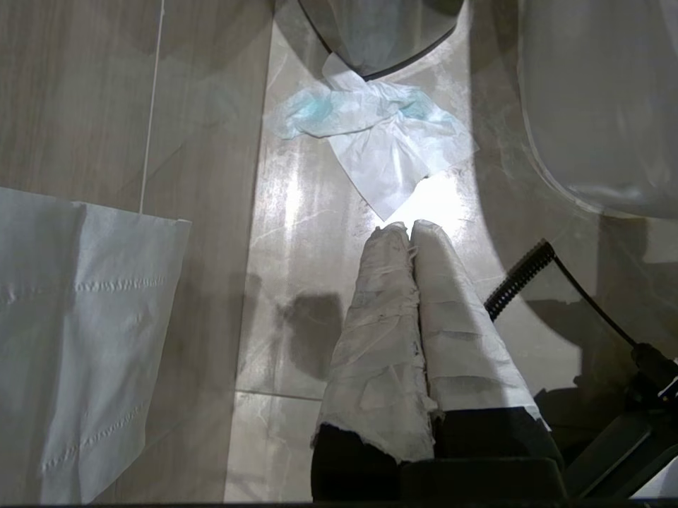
Give me the range from the camera to the spot at 268,410. Reply in plain English.
From where the picture was taken, the spot at 268,410 is about 61.8cm away.
Is the spot at 581,99 set back farther from the camera than the spot at 479,154? Write 1 for yes and 0 for no.
0
Taking depth into account, what's the distance between the spot at 400,104 and the spot at 268,410? Reply in plain English.
The straight-line distance between the spot at 400,104 and the spot at 268,410 is 44.5cm.
